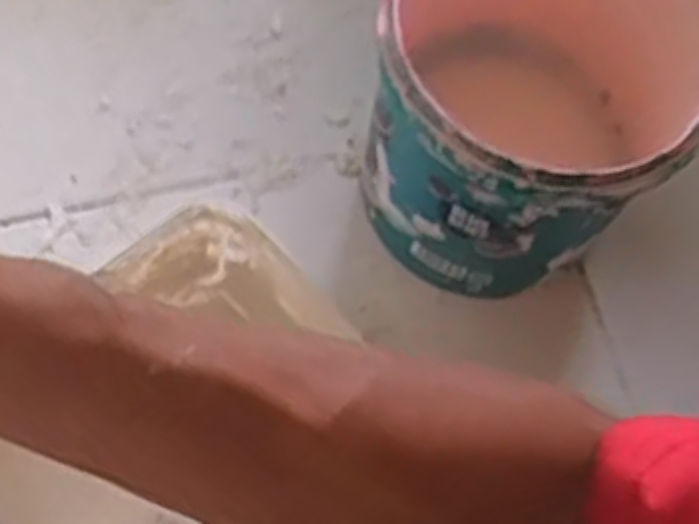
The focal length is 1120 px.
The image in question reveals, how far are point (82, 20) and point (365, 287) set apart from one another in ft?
0.803

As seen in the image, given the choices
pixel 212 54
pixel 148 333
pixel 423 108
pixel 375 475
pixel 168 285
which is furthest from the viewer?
pixel 212 54

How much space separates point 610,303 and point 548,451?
1.194 ft

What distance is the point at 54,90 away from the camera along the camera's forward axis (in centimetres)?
67.6

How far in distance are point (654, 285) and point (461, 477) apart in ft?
1.286

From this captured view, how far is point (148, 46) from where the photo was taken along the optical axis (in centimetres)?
69.0

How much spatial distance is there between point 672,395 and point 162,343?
458mm

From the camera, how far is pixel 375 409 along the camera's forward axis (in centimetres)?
29.2

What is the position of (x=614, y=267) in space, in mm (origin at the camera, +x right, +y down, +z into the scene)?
(152, 4, 656)

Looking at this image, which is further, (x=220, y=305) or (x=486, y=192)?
(x=220, y=305)

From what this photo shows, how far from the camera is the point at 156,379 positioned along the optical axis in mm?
257

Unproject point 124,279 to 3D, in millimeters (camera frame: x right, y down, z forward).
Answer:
(-114, 9, 563)

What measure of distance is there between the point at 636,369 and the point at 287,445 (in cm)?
42.0

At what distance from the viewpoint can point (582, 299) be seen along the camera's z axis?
2.153ft

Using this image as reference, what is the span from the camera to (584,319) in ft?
2.151

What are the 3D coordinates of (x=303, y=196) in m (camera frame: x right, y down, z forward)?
(-0.027, -0.038, 0.664)

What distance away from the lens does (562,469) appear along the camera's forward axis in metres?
0.310

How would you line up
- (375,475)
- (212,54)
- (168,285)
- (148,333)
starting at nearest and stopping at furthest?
(148,333), (375,475), (168,285), (212,54)

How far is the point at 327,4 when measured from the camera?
0.716m

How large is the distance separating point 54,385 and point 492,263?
15.08 inches

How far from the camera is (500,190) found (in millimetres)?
517

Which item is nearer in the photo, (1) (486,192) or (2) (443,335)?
(1) (486,192)

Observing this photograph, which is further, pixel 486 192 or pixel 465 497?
pixel 486 192
